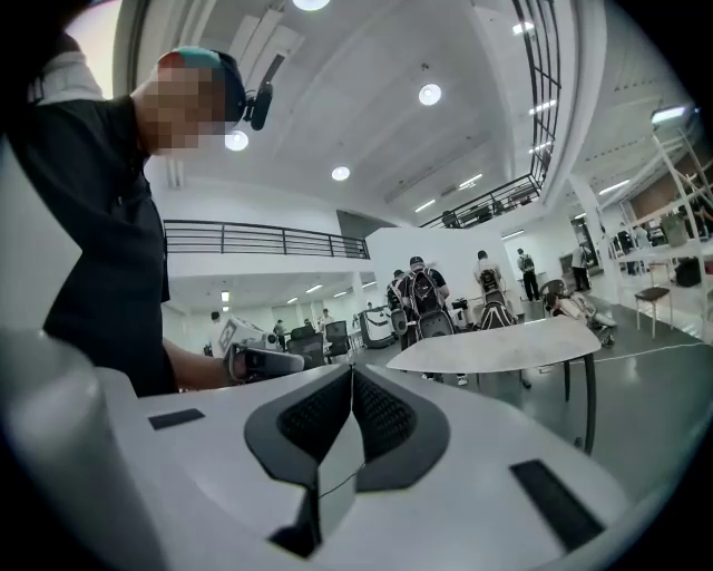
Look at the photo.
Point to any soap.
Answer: soap not found
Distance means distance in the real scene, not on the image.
Straight-line distance, the point at (341, 270) to the point at (223, 209)? A rough figure will do.
Answer: 3.7 metres
